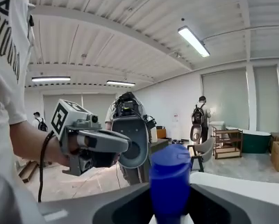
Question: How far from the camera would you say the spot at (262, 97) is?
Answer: About 1.78 m.

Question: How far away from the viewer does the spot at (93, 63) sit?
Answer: About 3.37 m.

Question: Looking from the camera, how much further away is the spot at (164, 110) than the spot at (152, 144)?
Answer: About 3.35 m.

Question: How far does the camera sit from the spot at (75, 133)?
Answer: About 0.20 m.

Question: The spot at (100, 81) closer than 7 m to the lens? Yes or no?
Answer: Yes.

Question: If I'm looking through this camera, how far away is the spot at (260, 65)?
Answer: About 1.77 m.

